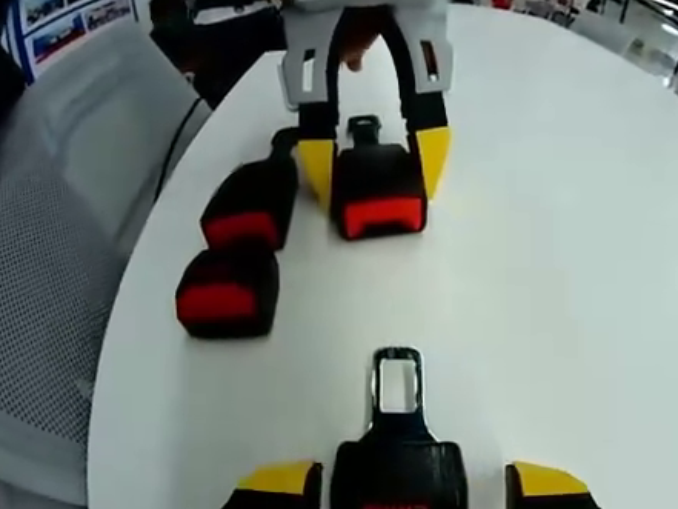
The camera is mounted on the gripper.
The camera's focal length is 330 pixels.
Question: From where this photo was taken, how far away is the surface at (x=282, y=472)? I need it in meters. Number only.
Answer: 0.084

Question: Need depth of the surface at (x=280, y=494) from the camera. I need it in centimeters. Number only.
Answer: 7.3

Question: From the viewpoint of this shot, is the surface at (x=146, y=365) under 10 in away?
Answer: Yep

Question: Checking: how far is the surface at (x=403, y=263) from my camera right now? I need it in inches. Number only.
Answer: 7.4

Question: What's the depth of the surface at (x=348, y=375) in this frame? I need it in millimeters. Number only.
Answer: 150

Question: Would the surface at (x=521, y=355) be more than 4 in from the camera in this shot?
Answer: Yep

